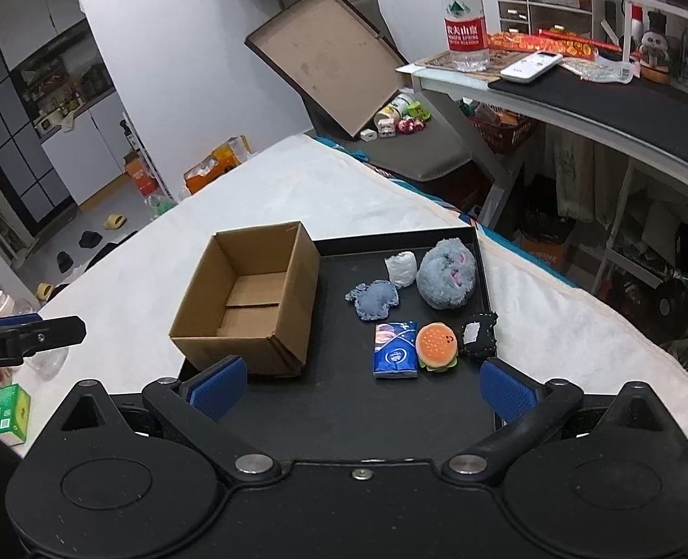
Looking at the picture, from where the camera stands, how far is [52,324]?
17.7cm

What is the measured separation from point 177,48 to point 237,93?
1.348 ft

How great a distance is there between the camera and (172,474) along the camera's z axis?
5.1cm

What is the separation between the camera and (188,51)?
136.9 cm

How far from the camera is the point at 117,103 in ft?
6.991

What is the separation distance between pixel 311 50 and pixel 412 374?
89.7cm

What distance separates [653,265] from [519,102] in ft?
1.774

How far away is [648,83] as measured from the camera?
0.352m

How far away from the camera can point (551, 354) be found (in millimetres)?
372

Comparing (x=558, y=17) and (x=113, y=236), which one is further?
(x=113, y=236)

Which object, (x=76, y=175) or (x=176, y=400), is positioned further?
(x=76, y=175)

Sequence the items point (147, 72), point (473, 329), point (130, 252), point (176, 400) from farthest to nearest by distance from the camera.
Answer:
point (147, 72)
point (130, 252)
point (473, 329)
point (176, 400)

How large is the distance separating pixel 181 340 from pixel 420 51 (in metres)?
1.087

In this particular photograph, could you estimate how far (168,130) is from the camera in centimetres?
153.2

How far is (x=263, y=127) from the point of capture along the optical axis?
1778mm

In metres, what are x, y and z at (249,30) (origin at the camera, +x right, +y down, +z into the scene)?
(-0.489, -1.233, 1.463)

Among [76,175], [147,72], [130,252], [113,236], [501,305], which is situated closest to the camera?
[501,305]

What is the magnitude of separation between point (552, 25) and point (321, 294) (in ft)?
2.210

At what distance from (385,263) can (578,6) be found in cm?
61.1

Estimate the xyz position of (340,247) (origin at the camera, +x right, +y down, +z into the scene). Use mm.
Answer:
(-6, -51, 579)

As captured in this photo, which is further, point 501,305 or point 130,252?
point 130,252

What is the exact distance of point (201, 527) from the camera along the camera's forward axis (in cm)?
4.1

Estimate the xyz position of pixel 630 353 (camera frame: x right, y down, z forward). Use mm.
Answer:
(343, 92, 332)
